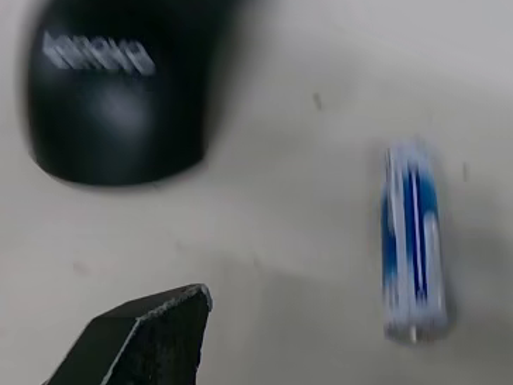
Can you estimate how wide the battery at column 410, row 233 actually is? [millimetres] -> Close to 13 millimetres.
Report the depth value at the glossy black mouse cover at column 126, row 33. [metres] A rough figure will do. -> About 0.14 metres.
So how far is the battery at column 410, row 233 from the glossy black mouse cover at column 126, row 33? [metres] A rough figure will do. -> 0.09 metres
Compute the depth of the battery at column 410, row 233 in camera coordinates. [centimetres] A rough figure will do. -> It's roughly 13 centimetres from the lens.
